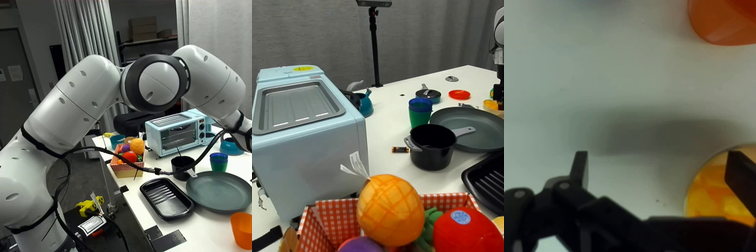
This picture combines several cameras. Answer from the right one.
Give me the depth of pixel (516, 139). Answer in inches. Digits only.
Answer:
7.3
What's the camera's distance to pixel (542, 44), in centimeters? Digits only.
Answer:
18.1
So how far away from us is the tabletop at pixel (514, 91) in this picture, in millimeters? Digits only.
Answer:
183
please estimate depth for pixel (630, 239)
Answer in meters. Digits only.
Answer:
0.077
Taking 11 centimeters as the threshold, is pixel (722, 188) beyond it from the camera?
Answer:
yep
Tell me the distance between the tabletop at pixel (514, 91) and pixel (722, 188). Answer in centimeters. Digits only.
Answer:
16.5
